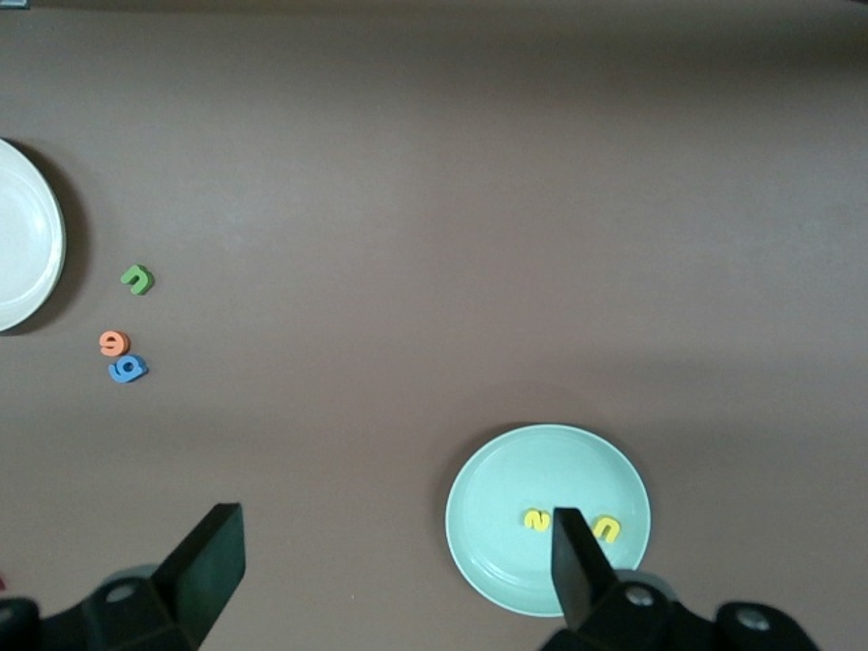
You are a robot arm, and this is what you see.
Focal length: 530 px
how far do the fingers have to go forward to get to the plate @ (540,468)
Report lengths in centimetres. 34.7 centimetres
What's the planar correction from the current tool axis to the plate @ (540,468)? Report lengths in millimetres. right by 117 millimetres, down by 122 millimetres
